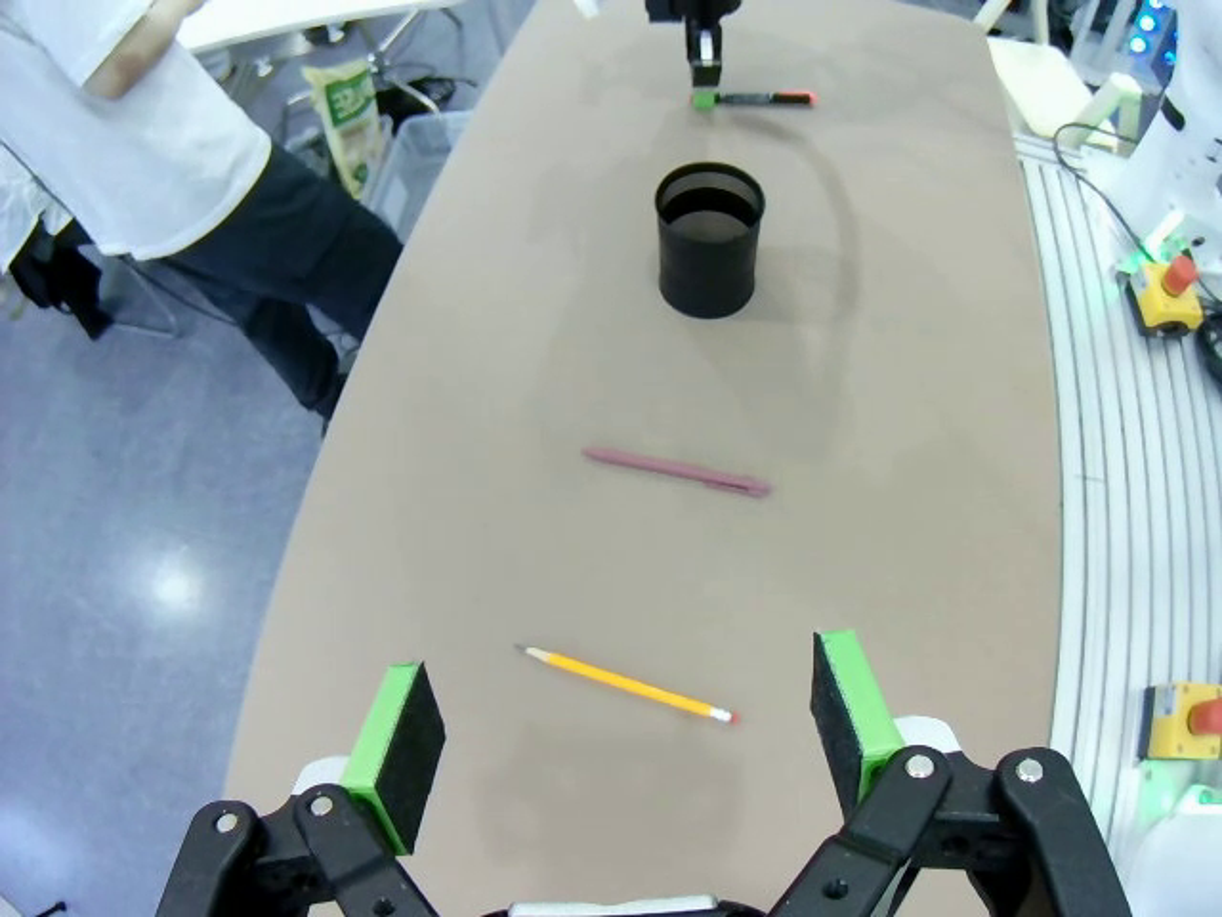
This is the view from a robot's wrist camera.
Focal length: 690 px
Any idea how wide the pen holder is? Approx. 7.1 centimetres
